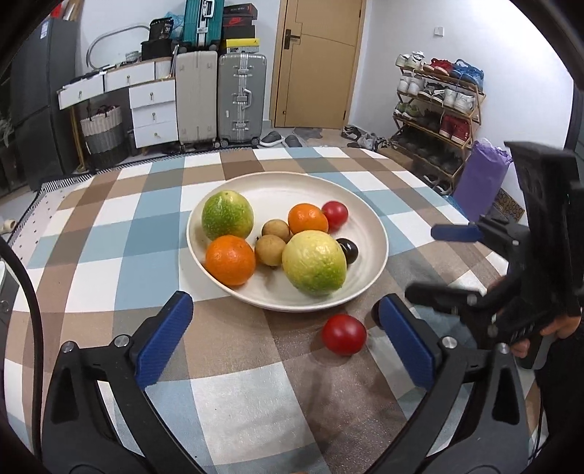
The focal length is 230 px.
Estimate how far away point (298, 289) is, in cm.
18.7
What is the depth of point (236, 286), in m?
0.198
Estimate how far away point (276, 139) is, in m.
1.993
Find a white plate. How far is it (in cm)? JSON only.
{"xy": [270, 193], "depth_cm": 31.5}
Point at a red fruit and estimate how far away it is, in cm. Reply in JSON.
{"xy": [343, 334], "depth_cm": 14.8}
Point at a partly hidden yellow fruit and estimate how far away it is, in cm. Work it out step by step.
Pixel: (270, 247)
Opposite edges: (265, 264), (273, 235)
Apparent size = sqrt((273 - 265)^2 + (264 - 235)^2) = 30 px
Physical size ≈ 2.8 cm
Depth = focal length * physical size / apparent size = 230 * 2.8 / 30 = 21.5 cm
